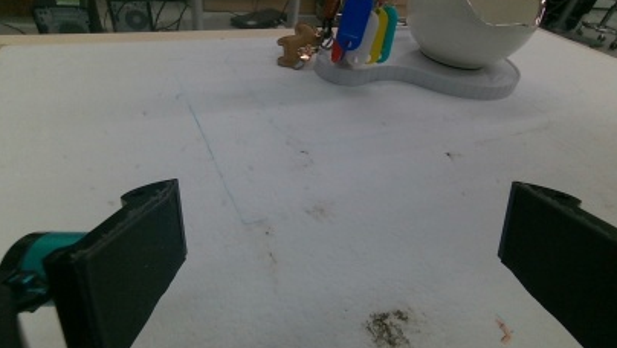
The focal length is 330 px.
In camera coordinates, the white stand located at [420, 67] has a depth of 35 centimetres.
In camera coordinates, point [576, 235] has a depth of 7 centimetres.
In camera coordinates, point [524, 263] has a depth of 8 centimetres.
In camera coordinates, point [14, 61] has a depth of 27 centimetres.
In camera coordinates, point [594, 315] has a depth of 6 centimetres.
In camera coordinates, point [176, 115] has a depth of 25 centimetres.
